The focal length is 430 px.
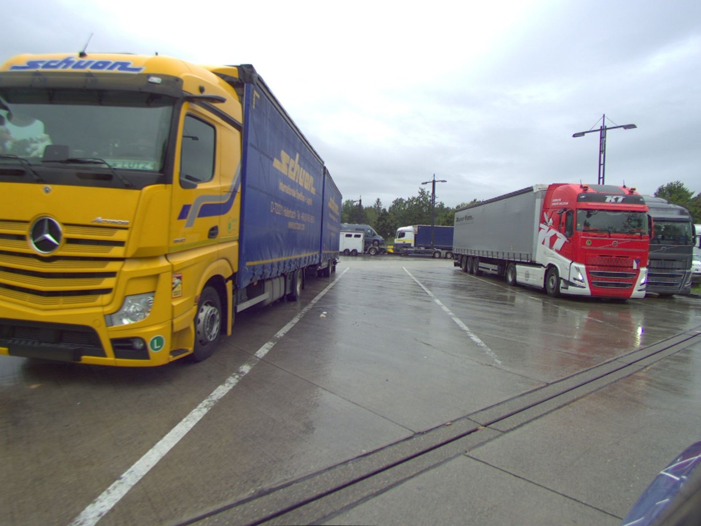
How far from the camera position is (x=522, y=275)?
18322mm

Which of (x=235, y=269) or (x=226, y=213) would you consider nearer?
(x=226, y=213)

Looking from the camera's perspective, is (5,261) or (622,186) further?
(622,186)

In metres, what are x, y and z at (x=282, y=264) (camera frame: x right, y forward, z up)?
(-1.41, 8.95, -0.04)

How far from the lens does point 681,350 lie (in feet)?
24.7

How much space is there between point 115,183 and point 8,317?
5.56 ft

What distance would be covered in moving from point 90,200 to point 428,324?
6546 millimetres

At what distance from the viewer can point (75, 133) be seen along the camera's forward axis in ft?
18.0

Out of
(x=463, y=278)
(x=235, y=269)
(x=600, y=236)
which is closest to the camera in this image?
(x=235, y=269)

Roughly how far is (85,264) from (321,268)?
39.1 ft

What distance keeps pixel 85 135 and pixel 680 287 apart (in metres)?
19.5

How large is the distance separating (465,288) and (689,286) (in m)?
8.14

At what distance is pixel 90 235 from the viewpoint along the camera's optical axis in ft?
13.6

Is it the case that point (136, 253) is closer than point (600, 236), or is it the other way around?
point (136, 253)

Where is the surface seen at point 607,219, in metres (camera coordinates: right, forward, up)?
(8.29, 14.53, 1.34)

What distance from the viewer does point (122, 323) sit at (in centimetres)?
423

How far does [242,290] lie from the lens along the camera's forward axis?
7.04 meters

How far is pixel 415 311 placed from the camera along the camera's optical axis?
1035 cm

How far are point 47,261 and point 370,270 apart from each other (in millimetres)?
19835

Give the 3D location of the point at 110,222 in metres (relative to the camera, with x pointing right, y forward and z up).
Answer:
(-2.37, 4.15, 0.38)

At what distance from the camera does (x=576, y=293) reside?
571 inches

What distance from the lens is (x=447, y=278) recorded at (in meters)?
21.2

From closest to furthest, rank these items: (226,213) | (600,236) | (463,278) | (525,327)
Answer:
(226,213) → (525,327) → (600,236) → (463,278)
